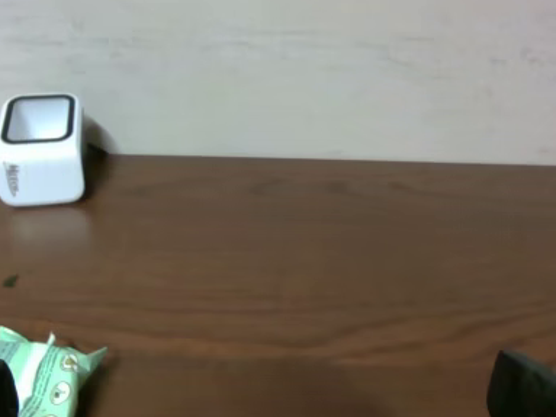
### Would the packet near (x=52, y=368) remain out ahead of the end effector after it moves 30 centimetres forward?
No

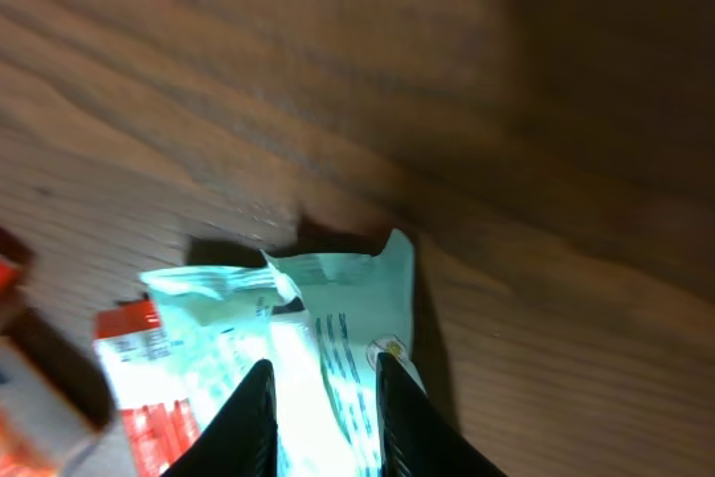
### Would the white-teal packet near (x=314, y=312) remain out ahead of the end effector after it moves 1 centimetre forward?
Yes

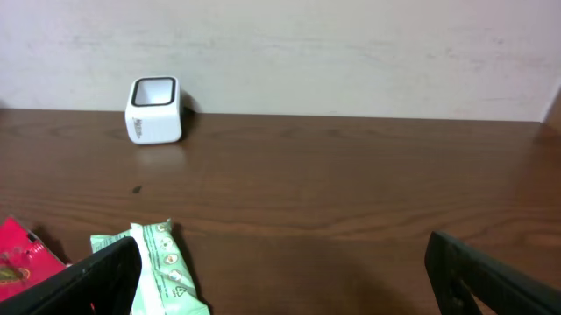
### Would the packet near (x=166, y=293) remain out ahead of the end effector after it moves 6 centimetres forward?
Yes

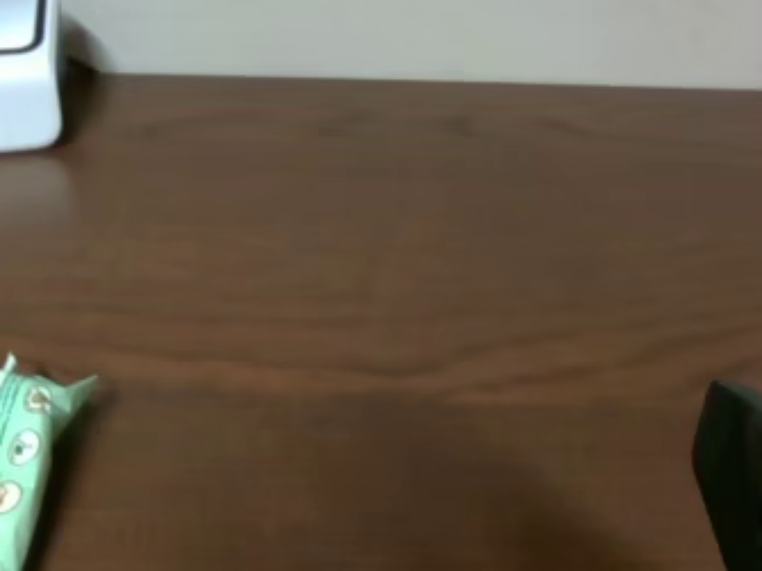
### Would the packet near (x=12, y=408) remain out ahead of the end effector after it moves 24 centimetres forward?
No

